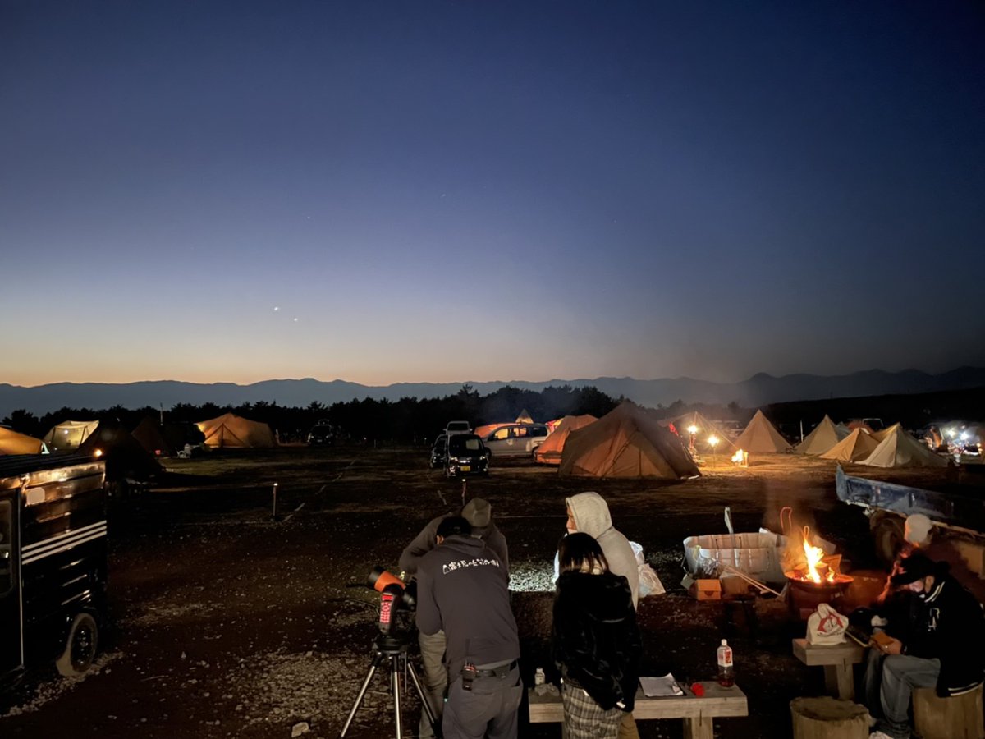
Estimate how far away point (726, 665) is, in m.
4.69
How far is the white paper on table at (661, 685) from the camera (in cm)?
455.5
